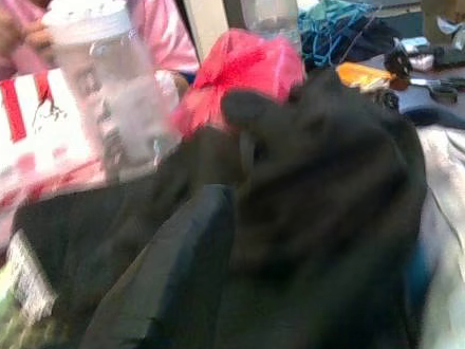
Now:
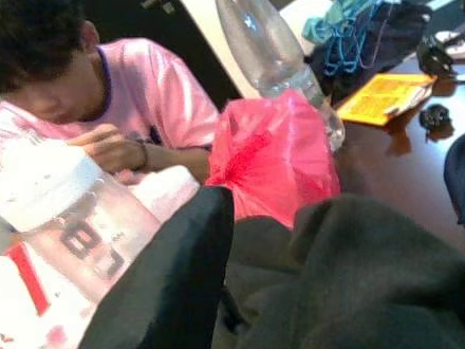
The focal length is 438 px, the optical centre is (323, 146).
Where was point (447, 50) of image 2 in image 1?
[410, 59]
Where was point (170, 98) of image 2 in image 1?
[154, 22]
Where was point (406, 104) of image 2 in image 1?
[366, 86]
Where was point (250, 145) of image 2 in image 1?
[243, 61]
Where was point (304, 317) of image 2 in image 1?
[305, 107]
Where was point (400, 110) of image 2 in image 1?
[361, 89]
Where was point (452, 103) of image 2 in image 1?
[403, 96]
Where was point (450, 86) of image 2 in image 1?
[404, 85]
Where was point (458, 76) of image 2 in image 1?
[412, 79]
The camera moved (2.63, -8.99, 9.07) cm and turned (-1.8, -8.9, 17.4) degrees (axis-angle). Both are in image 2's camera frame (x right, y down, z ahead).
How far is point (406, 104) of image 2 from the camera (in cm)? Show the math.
Match in image 1: (366, 86)
Lens distortion: small
Without the rotation = (366, 86) rotated by (1.8, 8.9, -17.4) degrees = (413, 50)
Parallax in y = 50 - 104 = -54 px
Pixels from centre = 50 - 146 = -96 px
Depth = (focal length · move down - pixels from centre · move ahead) / parallax = (438 · (-8.99) - (-96) · 9.07) / (-54) = (-3937.62 - (-870.72)) / (-54) = -3066.9 / (-54) = 56.8 cm
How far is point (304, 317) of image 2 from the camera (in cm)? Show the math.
Match in image 1: (305, 107)
Lens distortion: small
Without the rotation = (305, 107) rotated by (1.8, 8.9, -17.4) degrees = (359, 90)
Parallax in y = 90 - 317 = -227 px
Pixels from centre = 90 - 146 = -56 px
Depth = (focal length · move down - pixels from centre · move ahead) / parallax = (438 · (-8.99) - (-56) · 9.07) / (-227) = (-3937.62 - (-507.92)) / (-227) = -3429.7 / (-227) = 15.1 cm
